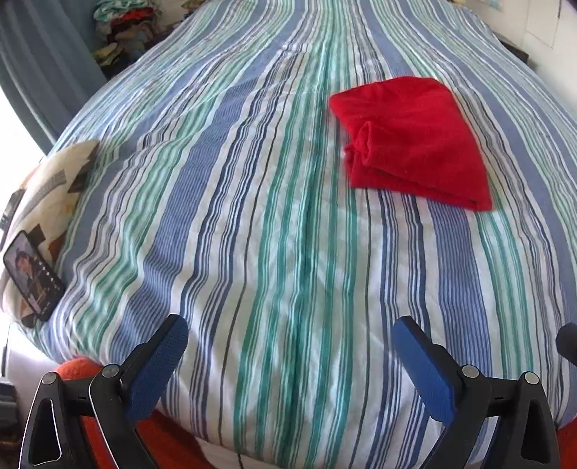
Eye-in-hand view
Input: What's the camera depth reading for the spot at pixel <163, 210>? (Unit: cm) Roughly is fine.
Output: It's roughly 29 cm from the lens.
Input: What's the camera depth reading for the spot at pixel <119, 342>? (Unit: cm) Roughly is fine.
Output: It's roughly 20 cm from the lens.
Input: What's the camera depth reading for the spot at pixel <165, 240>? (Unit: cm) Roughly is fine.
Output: It's roughly 27 cm from the lens.
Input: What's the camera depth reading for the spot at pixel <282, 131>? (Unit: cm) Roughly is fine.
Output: It's roughly 33 cm from the lens.
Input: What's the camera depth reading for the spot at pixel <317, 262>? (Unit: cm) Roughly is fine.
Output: It's roughly 23 cm from the lens.
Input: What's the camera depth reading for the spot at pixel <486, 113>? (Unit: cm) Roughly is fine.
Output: It's roughly 32 cm from the lens.
